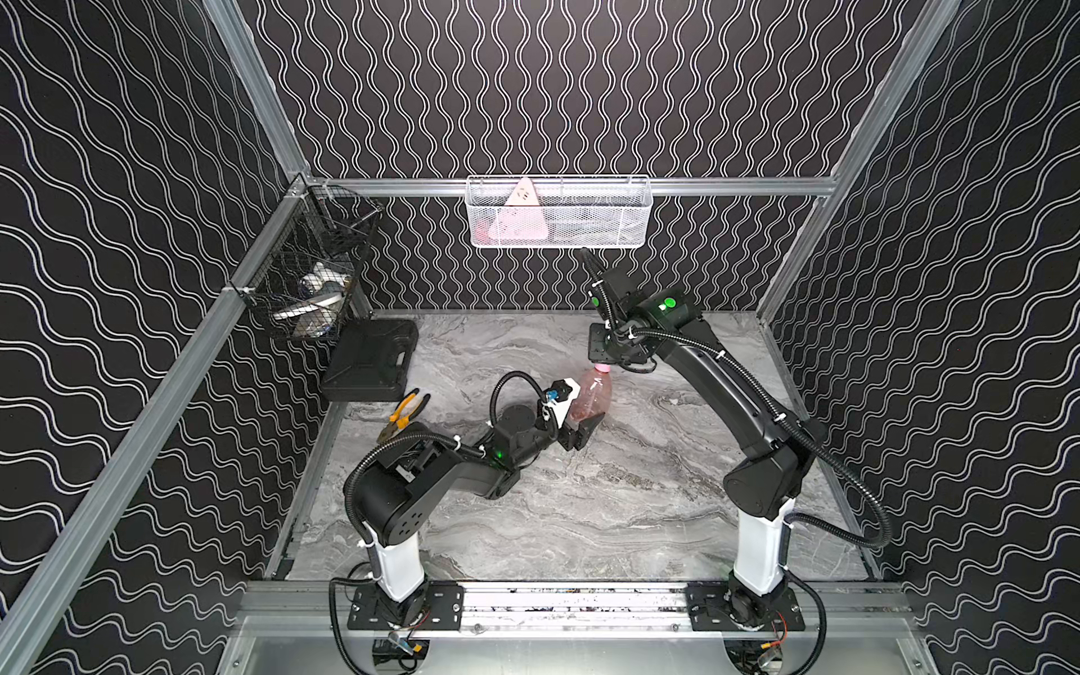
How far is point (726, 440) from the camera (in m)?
0.977
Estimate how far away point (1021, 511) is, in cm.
57.1
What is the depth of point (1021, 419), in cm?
57.3
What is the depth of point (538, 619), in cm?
75.0
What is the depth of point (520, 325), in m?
1.203
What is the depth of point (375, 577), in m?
0.591
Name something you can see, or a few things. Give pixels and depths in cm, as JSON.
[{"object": "aluminium frame post", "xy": [230, 24], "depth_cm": 70.9}, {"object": "white items in mesh basket", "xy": [315, 313], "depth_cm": 75.2}, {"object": "black wire mesh basket", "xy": [301, 287], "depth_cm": 86.0}, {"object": "aluminium base rail", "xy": [271, 609], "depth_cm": 77.3}, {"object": "black plastic tool case", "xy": [368, 359], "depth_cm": 105.8}, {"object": "pink triangular card", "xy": [522, 217], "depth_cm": 89.9}]
